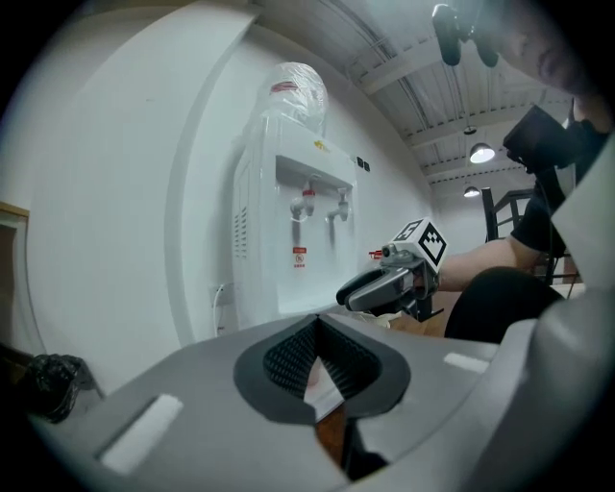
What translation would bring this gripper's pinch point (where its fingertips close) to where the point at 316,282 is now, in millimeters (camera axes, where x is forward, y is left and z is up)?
(232, -9, -36)

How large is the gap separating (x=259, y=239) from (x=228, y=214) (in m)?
0.466

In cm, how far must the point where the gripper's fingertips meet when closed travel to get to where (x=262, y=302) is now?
15.7

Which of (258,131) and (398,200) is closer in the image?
(258,131)

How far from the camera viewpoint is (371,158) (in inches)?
55.58

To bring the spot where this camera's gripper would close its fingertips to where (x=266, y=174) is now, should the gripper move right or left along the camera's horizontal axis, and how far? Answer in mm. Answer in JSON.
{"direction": "left", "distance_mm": 85}

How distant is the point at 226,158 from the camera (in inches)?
22.53

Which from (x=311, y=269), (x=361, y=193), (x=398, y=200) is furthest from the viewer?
(x=398, y=200)

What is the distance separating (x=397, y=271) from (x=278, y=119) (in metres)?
0.375

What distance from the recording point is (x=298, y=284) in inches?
12.20

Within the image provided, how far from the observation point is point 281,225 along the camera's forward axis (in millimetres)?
289

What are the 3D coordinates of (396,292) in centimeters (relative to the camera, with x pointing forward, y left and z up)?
(17.5, -11.9, -6.4)

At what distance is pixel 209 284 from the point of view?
0.526 m

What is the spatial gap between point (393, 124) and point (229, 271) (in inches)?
141.08

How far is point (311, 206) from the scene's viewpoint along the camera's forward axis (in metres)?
0.274

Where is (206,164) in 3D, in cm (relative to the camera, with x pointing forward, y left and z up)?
(52.1, 46.7, 36.9)

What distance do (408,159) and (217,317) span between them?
3.857 m

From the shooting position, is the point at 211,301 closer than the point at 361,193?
Yes

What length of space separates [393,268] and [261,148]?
0.315 meters

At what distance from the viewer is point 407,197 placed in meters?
2.122

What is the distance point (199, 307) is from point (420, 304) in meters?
0.727

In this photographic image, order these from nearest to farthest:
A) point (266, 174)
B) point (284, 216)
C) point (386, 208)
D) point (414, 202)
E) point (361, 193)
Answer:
point (266, 174) → point (284, 216) → point (361, 193) → point (386, 208) → point (414, 202)

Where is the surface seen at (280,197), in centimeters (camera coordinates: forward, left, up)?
(28.9, 6.1, 10.2)

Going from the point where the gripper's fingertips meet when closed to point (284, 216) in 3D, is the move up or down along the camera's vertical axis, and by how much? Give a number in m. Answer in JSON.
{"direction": "up", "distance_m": 0.115}

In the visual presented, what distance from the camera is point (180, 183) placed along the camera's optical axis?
1.484ft

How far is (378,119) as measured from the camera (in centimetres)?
169.0

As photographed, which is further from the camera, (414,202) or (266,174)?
(414,202)
